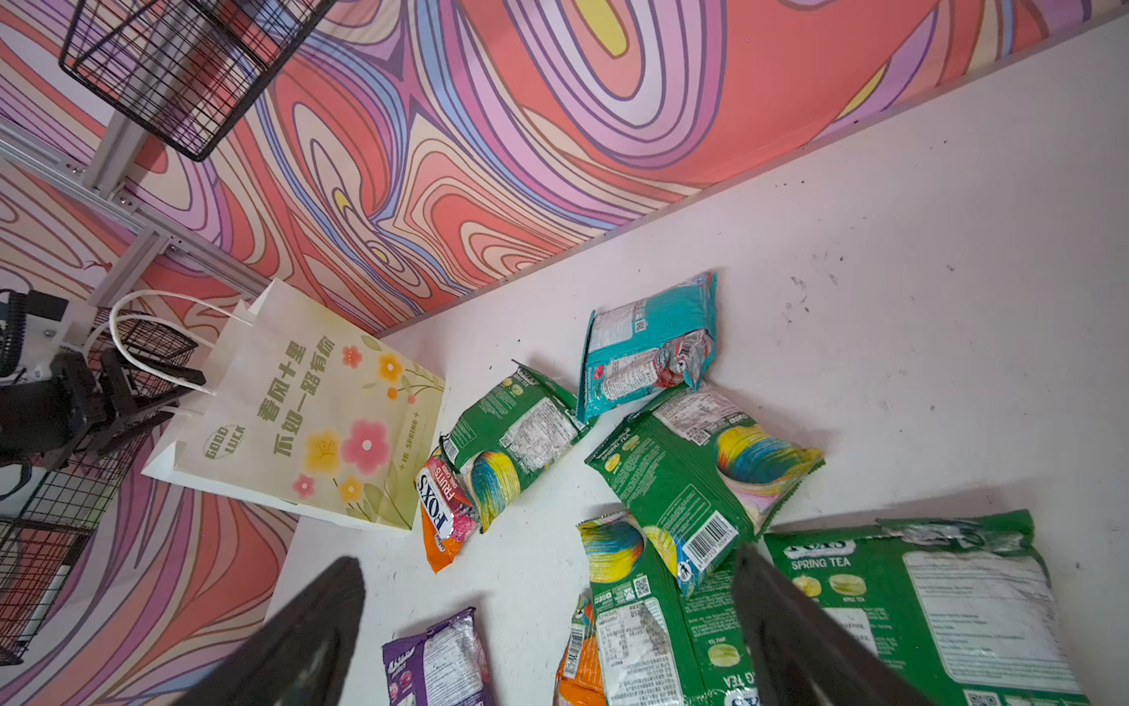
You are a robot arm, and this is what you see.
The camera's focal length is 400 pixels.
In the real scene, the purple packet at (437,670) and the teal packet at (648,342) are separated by 14.1 inches, point to point.
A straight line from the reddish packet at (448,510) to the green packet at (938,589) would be 16.2 inches long.
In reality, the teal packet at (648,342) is 5.7 inches wide.
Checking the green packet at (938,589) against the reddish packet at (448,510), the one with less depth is the green packet.
